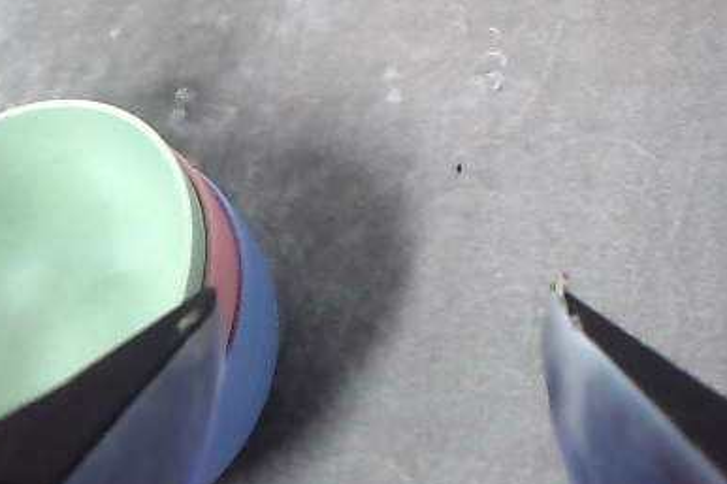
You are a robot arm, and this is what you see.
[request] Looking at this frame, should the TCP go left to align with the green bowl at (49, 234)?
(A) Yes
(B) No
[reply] (A) Yes
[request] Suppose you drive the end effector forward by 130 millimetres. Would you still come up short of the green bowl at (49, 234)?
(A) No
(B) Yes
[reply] (B) Yes
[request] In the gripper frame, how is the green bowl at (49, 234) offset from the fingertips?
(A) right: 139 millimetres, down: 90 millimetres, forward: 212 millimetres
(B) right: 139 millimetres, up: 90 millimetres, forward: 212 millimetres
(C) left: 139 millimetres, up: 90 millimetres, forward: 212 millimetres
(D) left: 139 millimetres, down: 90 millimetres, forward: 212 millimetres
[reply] (D) left: 139 millimetres, down: 90 millimetres, forward: 212 millimetres
